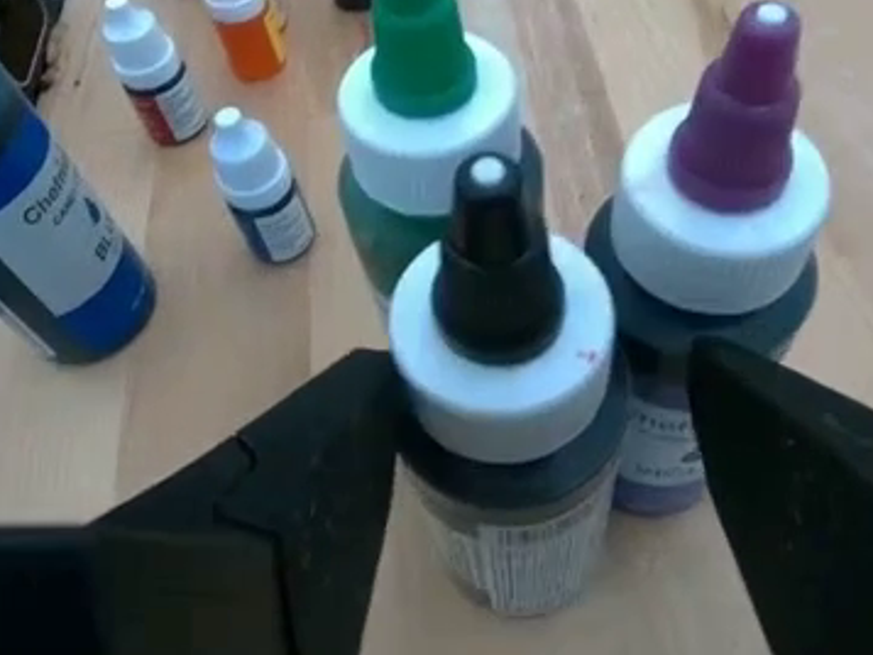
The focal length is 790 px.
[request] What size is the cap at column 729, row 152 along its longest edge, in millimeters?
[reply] 26 mm
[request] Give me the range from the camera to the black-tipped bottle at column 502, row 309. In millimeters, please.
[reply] 87 mm
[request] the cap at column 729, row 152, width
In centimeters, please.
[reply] 1.3 cm
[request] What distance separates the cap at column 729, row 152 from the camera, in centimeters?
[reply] 10.0 cm
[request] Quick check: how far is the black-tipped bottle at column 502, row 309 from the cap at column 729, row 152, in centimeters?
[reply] 3.7 cm
